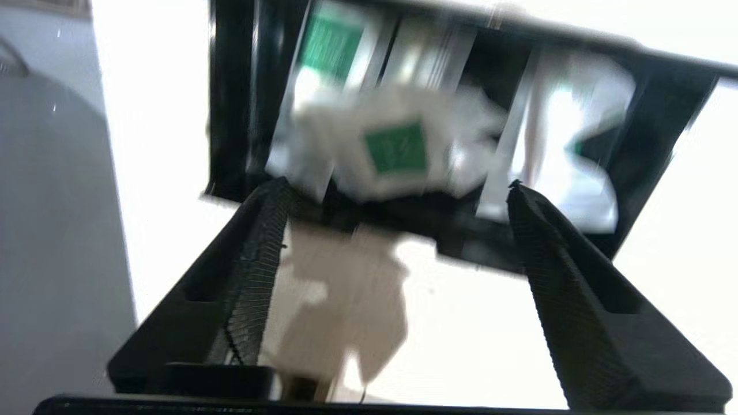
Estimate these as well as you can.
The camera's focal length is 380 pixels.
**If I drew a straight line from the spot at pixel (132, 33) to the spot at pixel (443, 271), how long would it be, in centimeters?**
Roughly 24.7 cm.

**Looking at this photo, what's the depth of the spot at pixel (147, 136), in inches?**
Roughly 9.9 in.

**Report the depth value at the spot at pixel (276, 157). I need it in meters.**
Roughly 0.219 m.

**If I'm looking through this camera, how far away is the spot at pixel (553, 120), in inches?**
Roughly 7.2 in.

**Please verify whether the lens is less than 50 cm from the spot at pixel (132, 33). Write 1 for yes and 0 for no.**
1

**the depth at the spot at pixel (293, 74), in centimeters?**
Roughly 19.7 cm.

